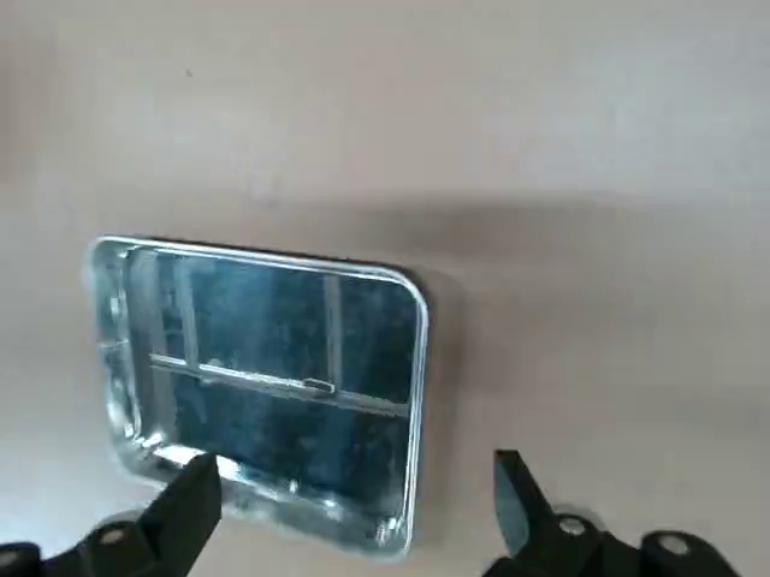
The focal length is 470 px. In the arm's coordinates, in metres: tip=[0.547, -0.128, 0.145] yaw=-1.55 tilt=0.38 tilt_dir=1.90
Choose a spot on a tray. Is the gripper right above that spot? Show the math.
Tray: pixel (259, 379)
Going straight down, the gripper lands at: (453, 331)
Error right in the picture ~ -0.141 m
Error up in the picture ~ -0.049 m
Picture right, in the arm's axes = (cos(yaw), sin(yaw)) = (cos(-1.55), sin(-1.55)) = (0.021, -1.000)
Picture up, in the arm's axes = (-sin(yaw), cos(yaw)) = (1.000, 0.021)
Move = error right * picture right + error up * picture up = -0.141 * (0.021, -1.000) + (-0.049) * (1.000, 0.021) = (-0.052, 0.140) m
Target = tip + move = (0.547, -0.128) + (-0.052, 0.140) = (0.495, 0.012) m
Length of the move = sqrt((-0.052)**2 + 0.140**2) = 0.149 m
Lined up (within 0.02 m)? 0.149 >= 0.02, so no
